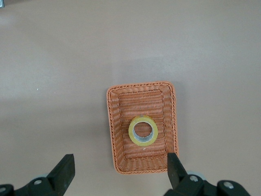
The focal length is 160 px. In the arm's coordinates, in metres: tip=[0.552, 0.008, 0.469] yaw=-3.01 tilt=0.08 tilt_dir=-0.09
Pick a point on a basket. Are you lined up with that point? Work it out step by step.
Basket: pixel (112, 123)
Going straight down, the gripper lands at: (136, 102)
Error right in the picture ≈ -0.089 m
Error up in the picture ≈ -0.072 m
Picture right, in the arm's axes = (cos(yaw), sin(yaw)) = (cos(-3.01), sin(-3.01)) = (-0.991, -0.131)
Picture up, in the arm's axes = (-sin(yaw), cos(yaw)) = (0.131, -0.991)
Move = error right * picture right + error up * picture up = -0.089 * (-0.991, -0.131) + (-0.072) * (0.131, -0.991) = (0.079, 0.083) m
Target = tip + move = (0.552, 0.008) + (0.079, 0.083) = (0.631, 0.091) m
Length of the move = sqrt(0.079^2 + 0.083^2) = 0.115 m
Lined up (within 0.02 m)? 0.115 >= 0.02, so no
